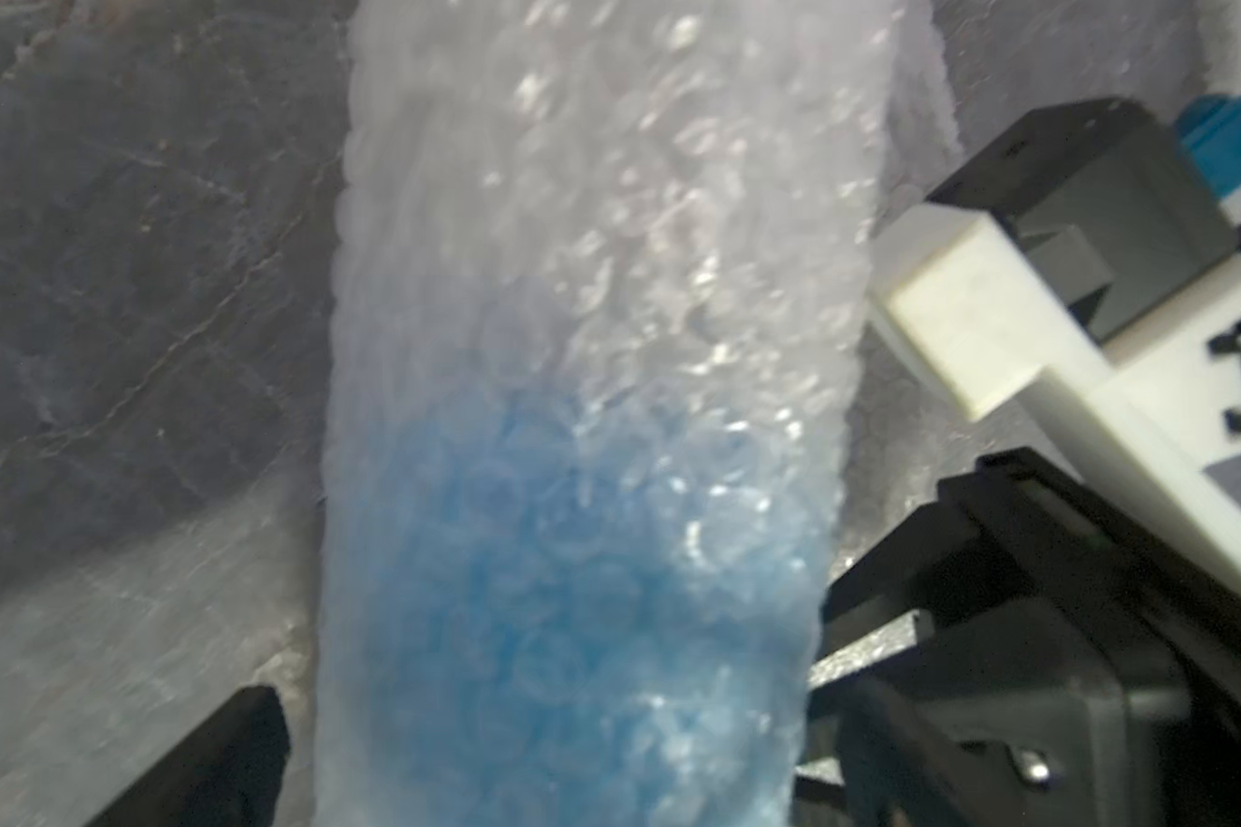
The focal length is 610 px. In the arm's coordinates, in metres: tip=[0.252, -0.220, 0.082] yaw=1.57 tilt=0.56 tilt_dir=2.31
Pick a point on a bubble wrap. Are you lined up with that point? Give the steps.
Bubble wrap: pixel (624, 27)
Spot straight below the gripper: (440, 562)
Gap right in the image ≈ -0.002 m
Gap up in the image ≈ 0.088 m
Image right, in the arm's axes = (cos(yaw), sin(yaw)) = (cos(1.57), sin(1.57)) = (0.001, 1.000)
Image up, in the arm's axes = (-sin(yaw), cos(yaw)) = (-1.000, 0.001)
Move = gap right * image right + gap up * image up = -0.002 * (0.001, 1.000) + 0.088 * (-1.000, 0.001) = (-0.088, -0.002) m
New position = tip + move = (0.252, -0.220) + (-0.088, -0.002) = (0.164, -0.222) m
Distance to move = sqrt((-0.088)^2 + (-0.002)^2) = 0.088 m
Lined up (within 0.02 m)? 0.088 >= 0.02, so no
